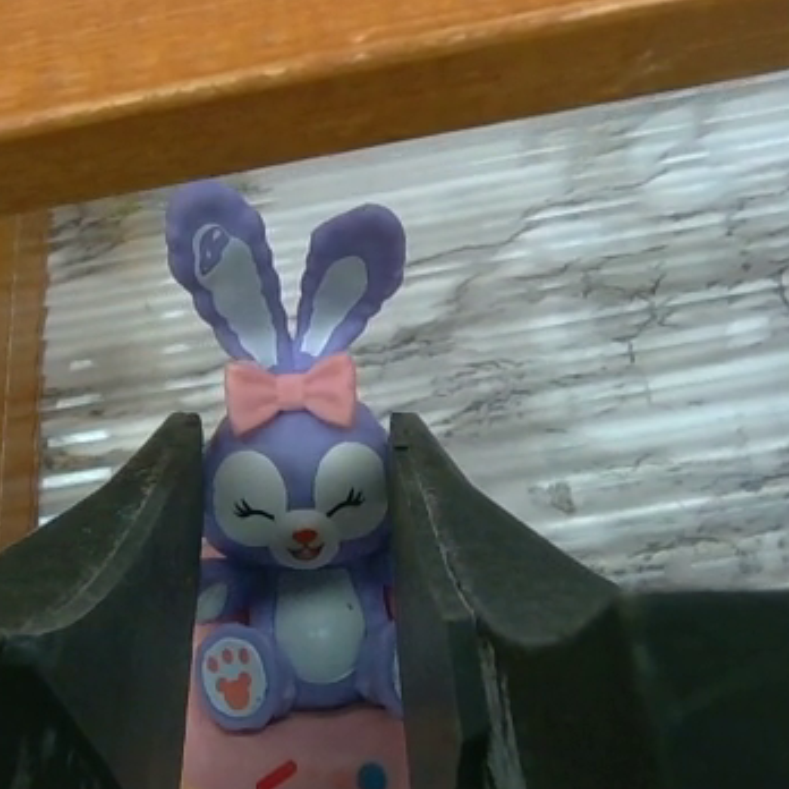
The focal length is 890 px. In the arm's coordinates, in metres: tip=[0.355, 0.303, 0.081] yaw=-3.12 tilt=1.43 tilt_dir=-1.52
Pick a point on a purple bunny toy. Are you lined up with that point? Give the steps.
Purple bunny toy: pixel (295, 465)
Spot straight below the gripper: (298, 442)
Gap right in the image: about 0.002 m
Gap up in the image: about -0.008 m
Image right, in the arm's axes = (cos(yaw), sin(yaw)) = (cos(-3.12), sin(-3.12)) = (-1.000, -0.022)
Image up, in the arm's axes = (-sin(yaw), cos(yaw)) = (0.022, -1.000)
Move = gap right * image right + gap up * image up = 0.002 * (-1.000, -0.022) + (-0.008) * (0.022, -1.000) = (-0.002, 0.008) m
Target = tip + move = (0.355, 0.303) + (-0.002, 0.008) = (0.353, 0.311) m
Distance to move = sqrt((-0.002)^2 + 0.008^2) = 0.008 m
Lined up (within 0.02 m)? 0.008 < 0.02, so yes
